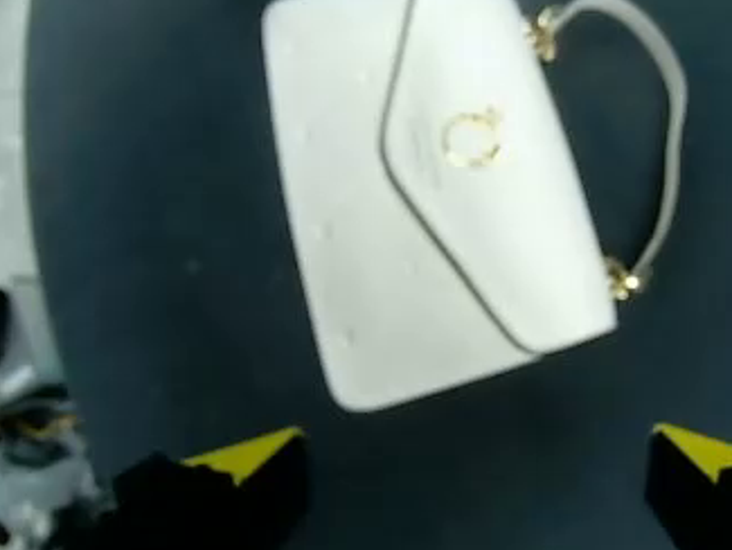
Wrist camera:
- further back: the bag @ x=411, y=194 or the surface at x=183, y=129: the surface at x=183, y=129
- direct distance the surface at x=70, y=361–the bag @ x=411, y=194: 25.9 centimeters
- the surface at x=561, y=203 / the surface at x=575, y=280 distance: 3.4 centimeters
